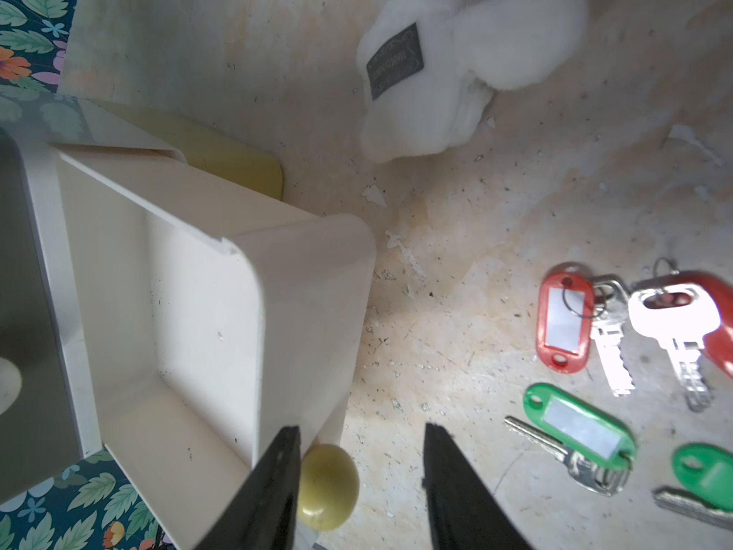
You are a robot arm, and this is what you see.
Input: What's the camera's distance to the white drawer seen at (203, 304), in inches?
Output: Roughly 7.7 inches
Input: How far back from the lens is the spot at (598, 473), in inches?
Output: Roughly 6.4 inches
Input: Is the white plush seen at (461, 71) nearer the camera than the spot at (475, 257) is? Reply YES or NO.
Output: YES
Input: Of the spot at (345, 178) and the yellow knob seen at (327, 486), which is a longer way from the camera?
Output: The spot at (345, 178)
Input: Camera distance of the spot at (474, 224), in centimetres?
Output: Roughly 17.0 centimetres
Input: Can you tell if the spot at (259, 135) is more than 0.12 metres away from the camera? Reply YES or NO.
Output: YES
